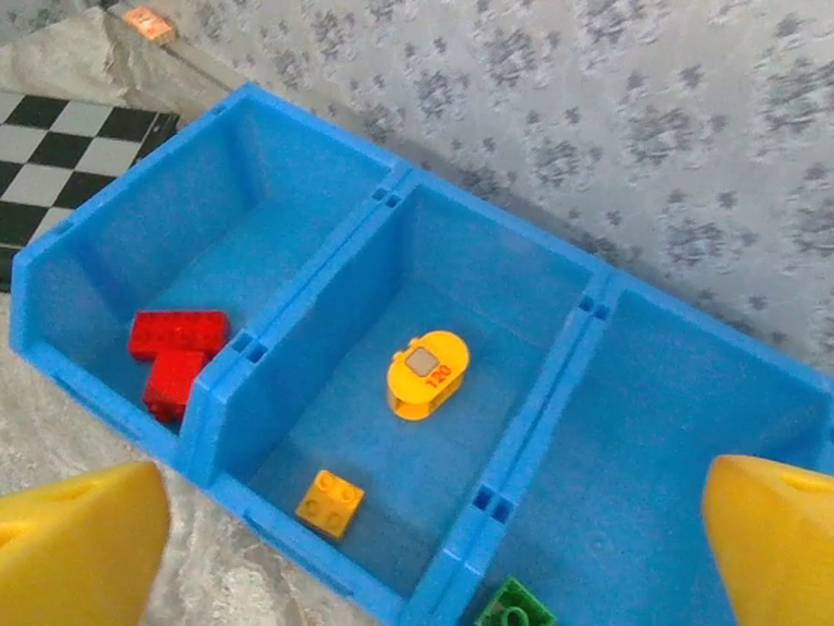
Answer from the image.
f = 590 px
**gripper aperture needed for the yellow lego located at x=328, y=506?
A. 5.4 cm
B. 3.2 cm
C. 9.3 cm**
B

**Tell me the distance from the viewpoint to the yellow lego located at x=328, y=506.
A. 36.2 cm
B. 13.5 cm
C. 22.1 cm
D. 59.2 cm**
A

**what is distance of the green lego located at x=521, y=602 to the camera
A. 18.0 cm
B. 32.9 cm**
B

